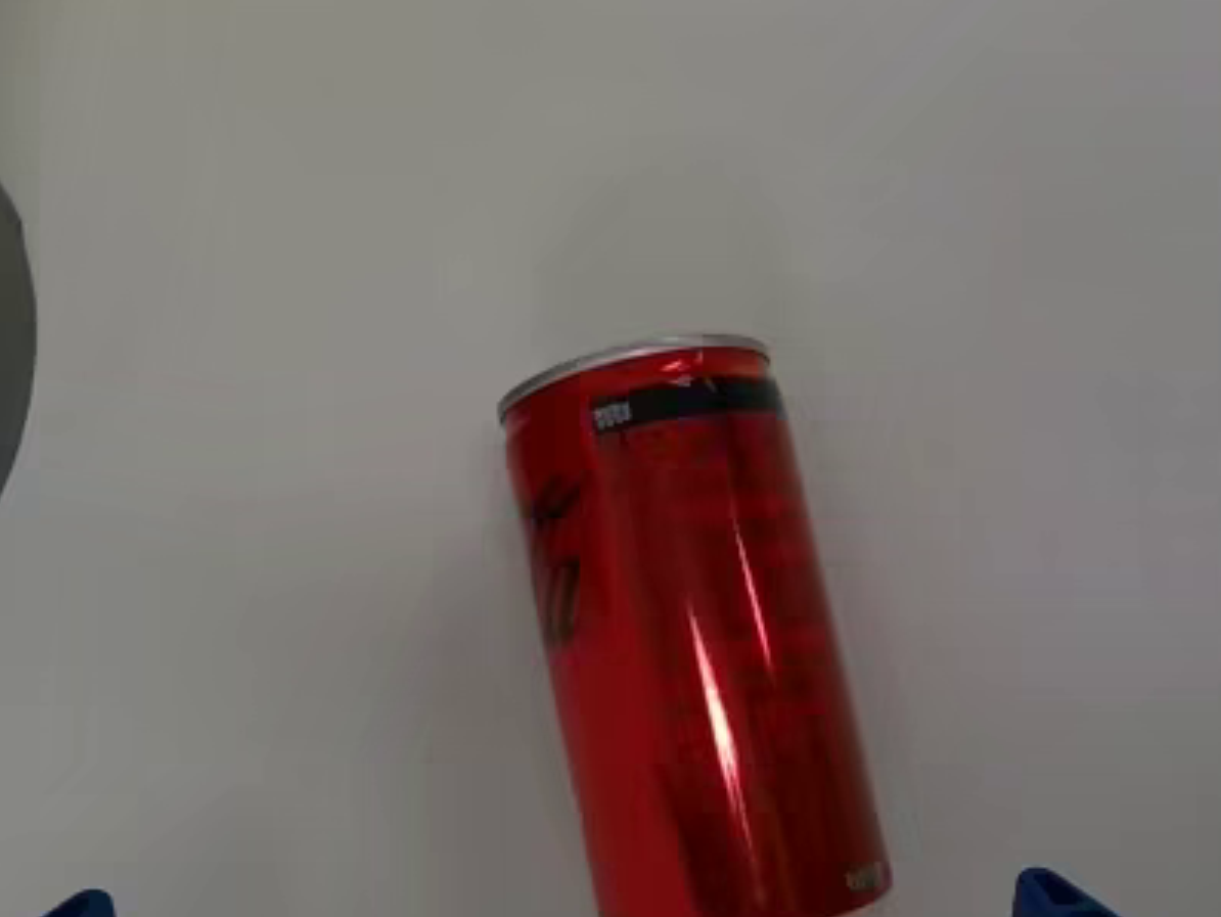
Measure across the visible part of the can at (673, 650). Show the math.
Real size ≈ 5.0 cm
Opposite edges: (551, 676), (830, 618)
Size in pixels = √((830 − 551)² + (676 − 618)²) = 285 px
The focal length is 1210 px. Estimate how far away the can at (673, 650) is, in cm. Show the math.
Depth = focal length × real size / size in pixels = 1210 × 5.0 / 285 = 21.2 cm
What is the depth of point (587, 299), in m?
0.258
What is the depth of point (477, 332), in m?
0.265
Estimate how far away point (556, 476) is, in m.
0.208
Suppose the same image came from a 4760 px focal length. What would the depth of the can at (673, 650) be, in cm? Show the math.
Depth = focal length × real size / size in pixels = 4760 × 5.0 / 285 = 83.5 cm
